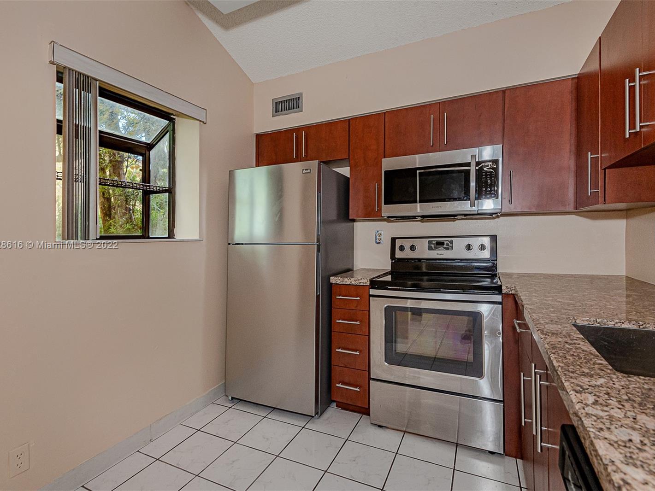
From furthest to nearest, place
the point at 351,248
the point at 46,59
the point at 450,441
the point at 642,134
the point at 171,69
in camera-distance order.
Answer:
1. the point at 351,248
2. the point at 171,69
3. the point at 450,441
4. the point at 46,59
5. the point at 642,134

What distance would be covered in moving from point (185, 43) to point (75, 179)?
1252mm

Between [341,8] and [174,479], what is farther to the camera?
[341,8]

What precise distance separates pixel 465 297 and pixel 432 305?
0.19 m

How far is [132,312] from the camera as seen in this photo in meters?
1.99

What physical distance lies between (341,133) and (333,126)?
10 centimetres

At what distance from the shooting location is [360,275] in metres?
2.38

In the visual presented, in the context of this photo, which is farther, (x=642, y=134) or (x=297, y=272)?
(x=297, y=272)

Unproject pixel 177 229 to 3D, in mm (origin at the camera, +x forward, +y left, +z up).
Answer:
(2450, 1090, 116)

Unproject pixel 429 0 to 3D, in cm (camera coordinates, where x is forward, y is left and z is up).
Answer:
(207, -65, 155)

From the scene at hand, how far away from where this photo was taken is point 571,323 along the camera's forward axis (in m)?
1.02

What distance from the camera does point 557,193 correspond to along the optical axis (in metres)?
1.95

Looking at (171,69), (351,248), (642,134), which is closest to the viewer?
(642,134)

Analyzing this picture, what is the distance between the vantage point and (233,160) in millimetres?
2761

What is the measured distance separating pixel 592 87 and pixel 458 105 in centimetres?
74

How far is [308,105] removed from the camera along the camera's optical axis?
273 centimetres

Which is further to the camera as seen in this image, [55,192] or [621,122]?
[55,192]

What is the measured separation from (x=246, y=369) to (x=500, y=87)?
8.55 ft

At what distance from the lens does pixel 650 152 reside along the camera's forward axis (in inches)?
46.8

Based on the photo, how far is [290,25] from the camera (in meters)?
2.39

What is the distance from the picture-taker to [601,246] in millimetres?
2091

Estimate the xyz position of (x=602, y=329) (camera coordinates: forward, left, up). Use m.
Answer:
(1.00, -0.86, -0.26)

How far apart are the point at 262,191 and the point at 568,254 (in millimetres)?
2154
